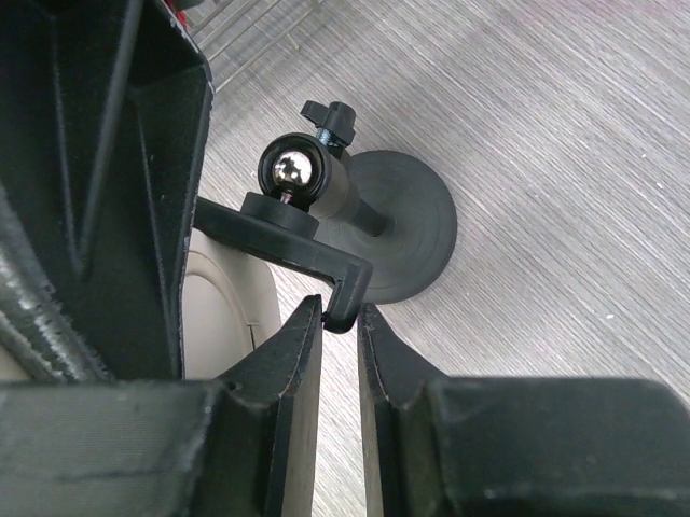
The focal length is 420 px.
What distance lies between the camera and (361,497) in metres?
0.308

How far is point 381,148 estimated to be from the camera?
316 millimetres

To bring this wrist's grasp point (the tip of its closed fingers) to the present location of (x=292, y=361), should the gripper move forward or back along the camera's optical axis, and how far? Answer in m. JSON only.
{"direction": "back", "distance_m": 0.062}

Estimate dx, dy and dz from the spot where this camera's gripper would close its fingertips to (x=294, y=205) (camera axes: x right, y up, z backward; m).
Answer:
(-0.016, 0.037, -0.001)

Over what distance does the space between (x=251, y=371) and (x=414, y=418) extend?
1.81 inches

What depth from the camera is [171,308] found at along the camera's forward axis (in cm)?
8.0

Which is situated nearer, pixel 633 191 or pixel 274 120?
pixel 633 191

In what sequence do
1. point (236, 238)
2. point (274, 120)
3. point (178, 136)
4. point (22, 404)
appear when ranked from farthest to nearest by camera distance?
point (274, 120) → point (236, 238) → point (178, 136) → point (22, 404)

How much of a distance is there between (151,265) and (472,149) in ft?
0.872

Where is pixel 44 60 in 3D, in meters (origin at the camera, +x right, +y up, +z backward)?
(-0.047, 0.031, -0.065)

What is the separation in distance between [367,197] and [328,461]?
19.9 cm

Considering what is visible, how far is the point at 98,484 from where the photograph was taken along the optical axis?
29 millimetres

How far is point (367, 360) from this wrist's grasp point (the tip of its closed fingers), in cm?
6.1

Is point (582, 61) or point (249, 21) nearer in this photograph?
point (582, 61)

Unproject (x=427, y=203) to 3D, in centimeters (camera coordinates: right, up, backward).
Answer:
(5.7, 3.9, -29.8)

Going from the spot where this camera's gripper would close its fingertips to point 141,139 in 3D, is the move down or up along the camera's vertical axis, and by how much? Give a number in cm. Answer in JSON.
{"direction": "up", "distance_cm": 4.3}

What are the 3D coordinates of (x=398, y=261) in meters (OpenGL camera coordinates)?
(0.036, -0.002, -0.299)

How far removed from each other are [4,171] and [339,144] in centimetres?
13.3

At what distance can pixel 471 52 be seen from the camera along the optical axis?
302 millimetres

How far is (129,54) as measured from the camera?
0.070m

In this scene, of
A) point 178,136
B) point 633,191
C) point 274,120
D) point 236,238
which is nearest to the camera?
point 178,136

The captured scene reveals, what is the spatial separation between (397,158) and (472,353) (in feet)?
0.487

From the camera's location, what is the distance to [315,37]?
0.332m

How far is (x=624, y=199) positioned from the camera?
27.4cm

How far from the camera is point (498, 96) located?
29.6cm

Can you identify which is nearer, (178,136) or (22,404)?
(22,404)

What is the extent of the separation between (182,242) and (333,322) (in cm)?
5.6
